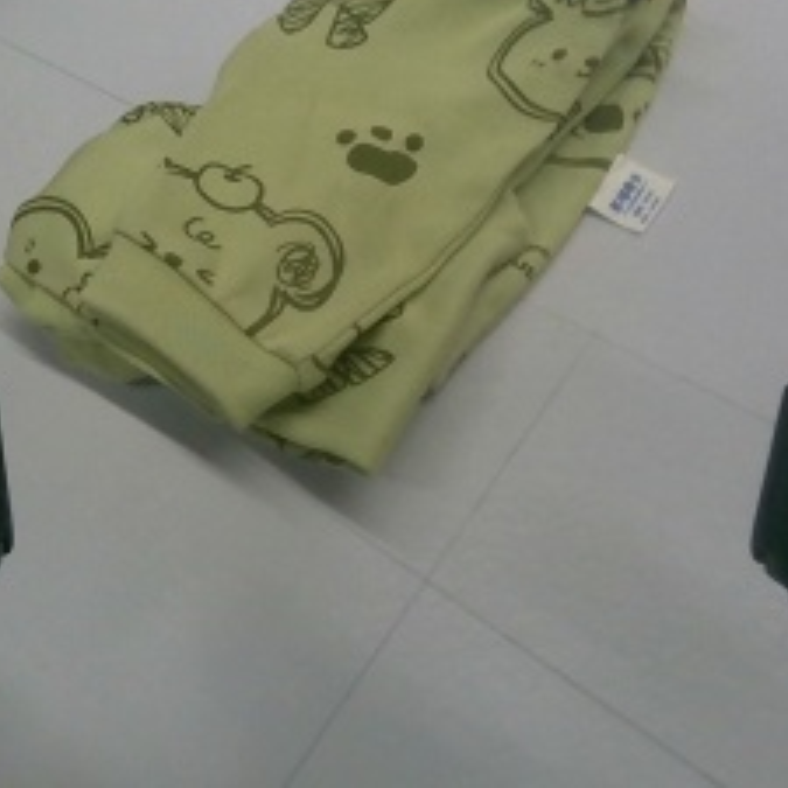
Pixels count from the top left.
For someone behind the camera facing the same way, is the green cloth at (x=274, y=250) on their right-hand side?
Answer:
no
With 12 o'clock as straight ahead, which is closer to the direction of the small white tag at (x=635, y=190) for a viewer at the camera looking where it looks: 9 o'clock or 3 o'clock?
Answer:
3 o'clock
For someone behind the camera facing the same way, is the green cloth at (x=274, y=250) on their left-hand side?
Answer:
yes
